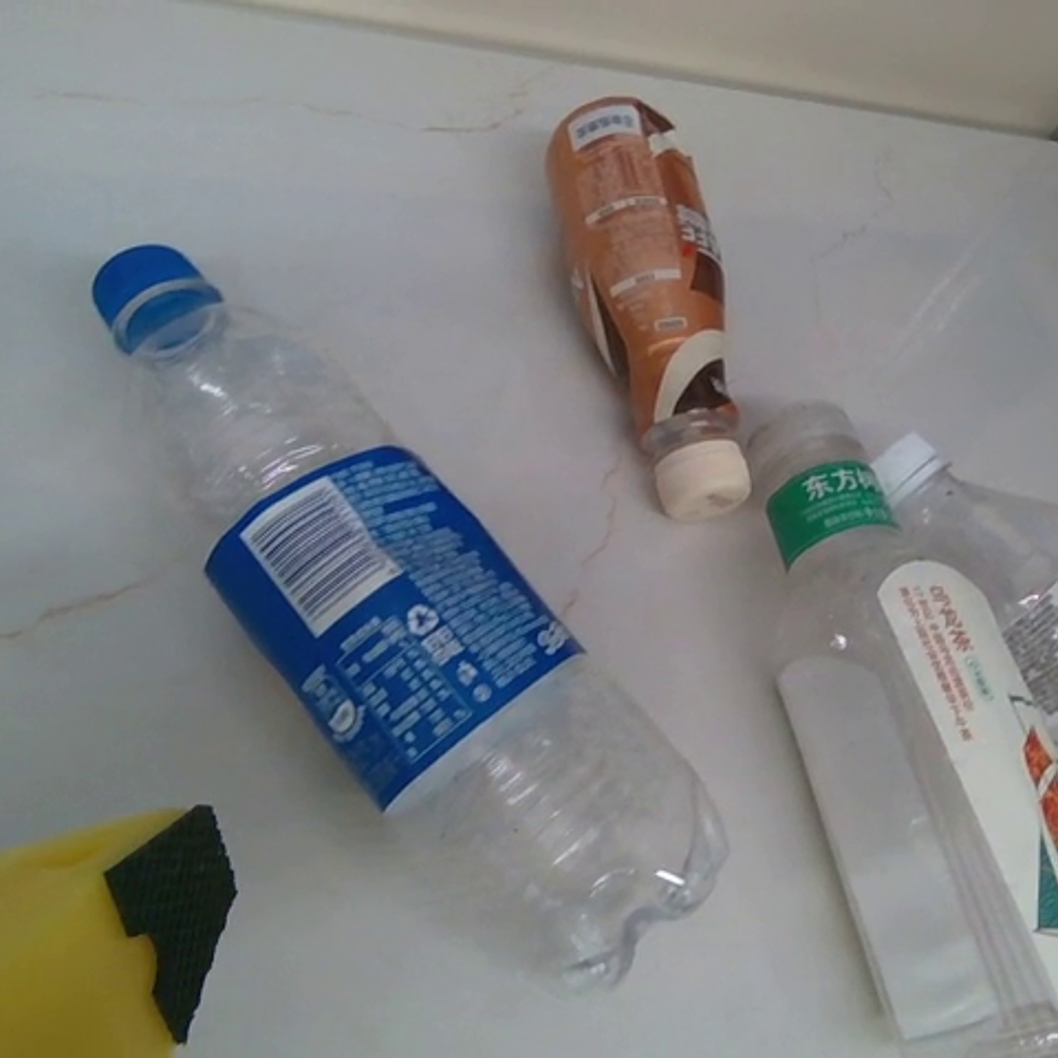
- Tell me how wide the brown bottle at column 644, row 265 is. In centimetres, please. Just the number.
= 5.4
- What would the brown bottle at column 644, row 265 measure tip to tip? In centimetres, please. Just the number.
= 16.5
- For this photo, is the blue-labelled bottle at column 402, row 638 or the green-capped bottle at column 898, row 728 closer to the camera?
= blue-labelled bottle
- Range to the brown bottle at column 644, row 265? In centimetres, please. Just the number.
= 30.7
